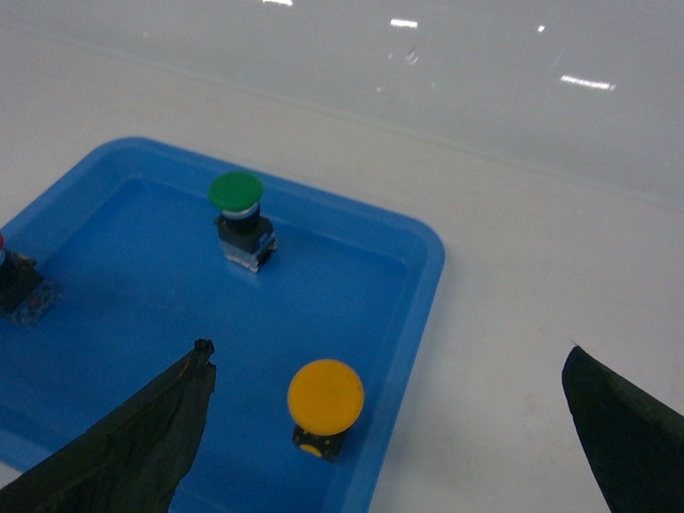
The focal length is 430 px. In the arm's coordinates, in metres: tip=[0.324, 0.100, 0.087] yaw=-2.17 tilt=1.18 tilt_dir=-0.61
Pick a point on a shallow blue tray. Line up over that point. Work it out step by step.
Shallow blue tray: pixel (122, 230)
Where the gripper would land: (361, 498)
Offset right in the picture ~ -0.207 m
Offset up in the picture ~ 0.209 m
Picture right, in the arm's axes = (cos(yaw), sin(yaw)) = (cos(-2.17), sin(-2.17)) = (-0.564, -0.826)
Picture up, in the arm's axes = (-sin(yaw), cos(yaw)) = (0.826, -0.564)
Move = offset right * picture right + offset up * picture up = -0.207 * (-0.564, -0.826) + 0.209 * (0.826, -0.564) = (0.289, 0.053) m
Goal = tip + move = (0.324, 0.100) + (0.289, 0.053) = (0.613, 0.153) m
Distance to move = sqrt(0.289**2 + 0.053**2) = 0.294 m
Already lined up (within 0.02 m)? 0.294 >= 0.02, so no
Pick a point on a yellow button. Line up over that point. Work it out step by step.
Yellow button: pixel (326, 389)
Where the gripper would land: (361, 498)
Offset right in the picture ~ -0.019 m
Offset up in the picture ~ 0.042 m
Picture right, in the arm's axes = (cos(yaw), sin(yaw)) = (cos(-2.17), sin(-2.17)) = (-0.564, -0.826)
Picture up, in the arm's axes = (-sin(yaw), cos(yaw)) = (0.826, -0.564)
Move = offset right * picture right + offset up * picture up = -0.019 * (-0.564, -0.826) + 0.042 * (0.826, -0.564) = (0.045, -0.008) m
Goal = tip + move = (0.324, 0.100) + (0.045, -0.008) = (0.369, 0.092) m
Distance to move = sqrt(0.045**2 + (-0.008)**2) = 0.046 m
Already lined up (within 0.02 m)? 0.046 >= 0.02, so no
